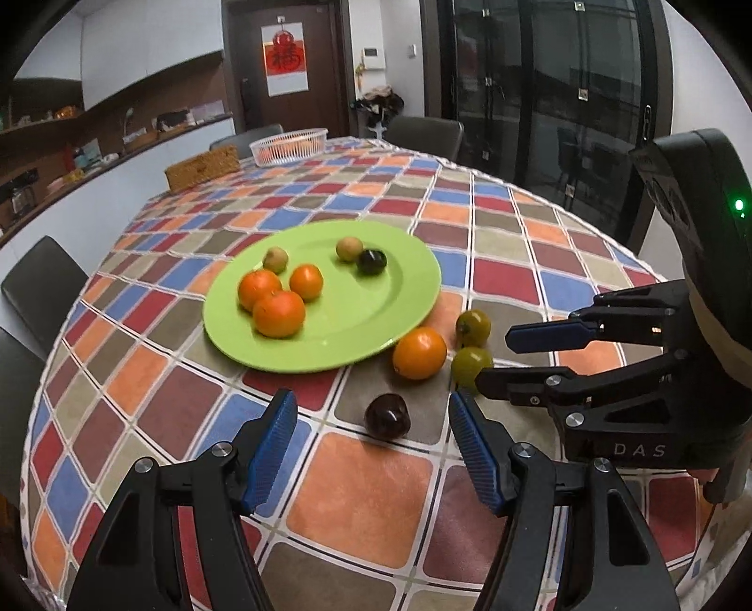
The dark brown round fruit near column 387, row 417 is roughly one inch across.
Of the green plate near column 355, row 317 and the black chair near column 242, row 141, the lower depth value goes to the green plate.
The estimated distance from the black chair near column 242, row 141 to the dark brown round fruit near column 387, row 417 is fifty-three inches.
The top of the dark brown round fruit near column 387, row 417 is one inch above the table.
